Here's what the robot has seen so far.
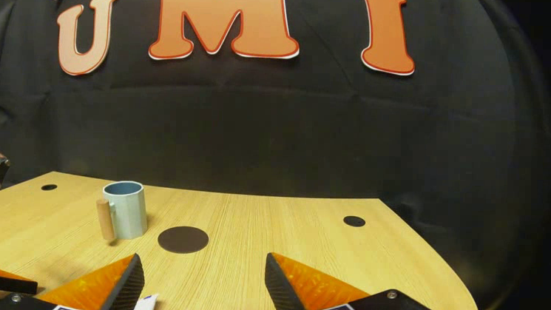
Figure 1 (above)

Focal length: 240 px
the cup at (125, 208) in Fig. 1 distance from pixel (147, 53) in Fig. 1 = 42.1 cm
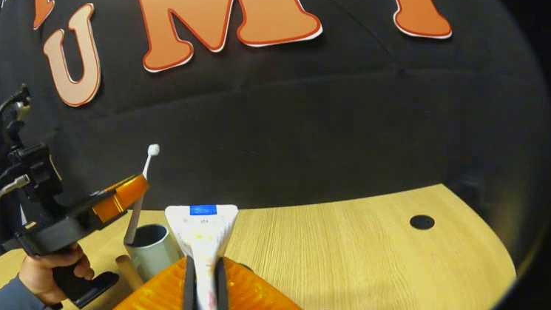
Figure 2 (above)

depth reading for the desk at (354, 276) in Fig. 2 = 29.5 cm
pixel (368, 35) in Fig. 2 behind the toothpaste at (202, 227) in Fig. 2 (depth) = 20.8 cm
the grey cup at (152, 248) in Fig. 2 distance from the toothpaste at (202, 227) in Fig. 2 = 19.6 cm
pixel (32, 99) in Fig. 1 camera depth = 46.5 cm
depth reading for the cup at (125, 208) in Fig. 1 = 32.2 cm
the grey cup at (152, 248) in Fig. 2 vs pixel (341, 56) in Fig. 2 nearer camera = the grey cup at (152, 248) in Fig. 2
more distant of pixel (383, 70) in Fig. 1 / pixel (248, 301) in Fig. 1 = pixel (383, 70) in Fig. 1
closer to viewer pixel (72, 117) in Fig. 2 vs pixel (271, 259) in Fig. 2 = pixel (271, 259) in Fig. 2
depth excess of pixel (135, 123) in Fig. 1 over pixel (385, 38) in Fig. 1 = 8.1 cm
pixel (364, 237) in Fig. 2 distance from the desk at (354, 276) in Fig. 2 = 10.0 cm
